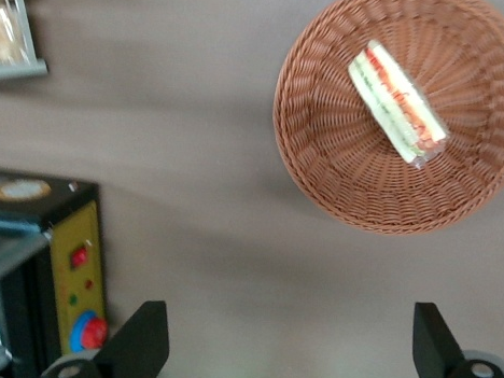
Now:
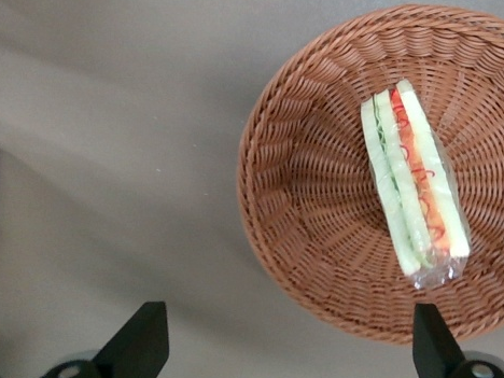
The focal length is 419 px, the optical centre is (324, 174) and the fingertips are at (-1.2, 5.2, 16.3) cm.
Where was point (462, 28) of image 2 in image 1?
out of view
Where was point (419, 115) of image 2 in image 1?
[389, 59]
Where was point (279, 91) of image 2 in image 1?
[289, 74]
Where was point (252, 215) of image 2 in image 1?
[296, 168]
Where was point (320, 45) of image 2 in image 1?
[307, 34]
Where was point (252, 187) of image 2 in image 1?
[290, 148]
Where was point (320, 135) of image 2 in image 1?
[326, 98]
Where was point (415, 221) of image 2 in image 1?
[404, 127]
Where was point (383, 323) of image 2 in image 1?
[412, 219]
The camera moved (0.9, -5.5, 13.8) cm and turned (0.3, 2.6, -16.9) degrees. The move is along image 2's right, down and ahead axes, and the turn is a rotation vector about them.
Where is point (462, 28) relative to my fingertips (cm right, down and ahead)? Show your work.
In image 1: out of view, so can't triangulate
Depth by eye ~ 29.9 cm
Right of the camera = (x - centre x) * depth / focal length = (462 - 324) * 29.9 / 419 = 9.8 cm
Down from the camera = (y - centre y) * depth / focal length = (28 - 174) * 29.9 / 419 = -10.4 cm
From the fingertips = (right, down, depth) - fingertips = (9.8, -10.4, 29.9) - (-1.2, 5.2, 16.3) = (11.0, -15.6, 13.6) cm
Between the fingers? no
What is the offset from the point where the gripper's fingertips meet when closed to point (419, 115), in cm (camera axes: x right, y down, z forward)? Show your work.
In image 1: (389, 59)
Lens distortion: small
Without the rotation = (389, 59) rotated by (-0.3, -2.6, 16.9) degrees = (400, 83)
Parallax in y = 83 - 115 = -32 px
Pixels from centre = 83 - 174 = -91 px
Depth = (focal length * move down - pixels from centre * move ahead) / parallax = (419 * (-5.5) - (-91) * 13.8) / (-32) = (-2304.5 - (-1255.8)) / (-32) = -1048.7 / (-32) = 32.8 cm
Right of the camera = (x - centre x) * depth / focal length = (419 - 324) * 32.8 / 419 = 7.4 cm
Down from the camera = (y - centre y) * depth / focal length = (115 - 174) * 32.8 / 419 = -4.6 cm
From the fingertips = (right, down, depth) - fingertips = (7.4, -4.6, 32.8) - (-1.2, 5.2, 16.3) = (8.6, -9.8, 16.5) cm
Between the fingers? no
